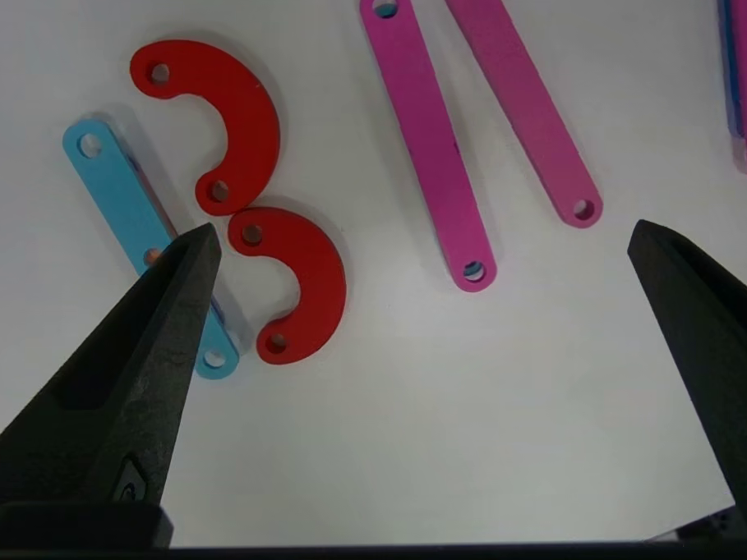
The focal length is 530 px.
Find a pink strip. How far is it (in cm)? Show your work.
Position in the image: (563, 164)
Opposite edges: (500, 103), (542, 81)
Size in pixels = √((542 - 500)² + (103 - 81)²) = 47 px
Actual size ≈ 1.9 cm
Distance from the camera = focal length × actual size / size in pixels = 530 × 1.9 / 47 = 21.4 cm
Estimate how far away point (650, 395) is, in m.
0.26
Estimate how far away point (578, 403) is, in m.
0.26
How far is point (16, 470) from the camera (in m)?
0.07
